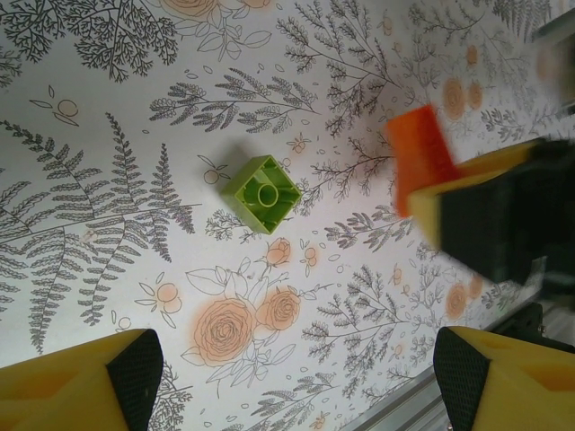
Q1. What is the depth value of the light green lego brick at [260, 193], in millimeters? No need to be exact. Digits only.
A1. 194

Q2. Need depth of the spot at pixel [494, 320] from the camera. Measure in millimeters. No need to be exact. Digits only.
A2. 416

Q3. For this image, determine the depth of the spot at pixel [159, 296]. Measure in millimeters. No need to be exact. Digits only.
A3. 183

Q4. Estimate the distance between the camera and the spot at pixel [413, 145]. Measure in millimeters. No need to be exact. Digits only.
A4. 218

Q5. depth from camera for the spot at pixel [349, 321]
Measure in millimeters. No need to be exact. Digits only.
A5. 269

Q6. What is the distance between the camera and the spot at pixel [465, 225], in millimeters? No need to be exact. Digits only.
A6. 185

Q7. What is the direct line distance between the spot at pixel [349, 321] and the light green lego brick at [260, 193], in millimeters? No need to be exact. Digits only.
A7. 135

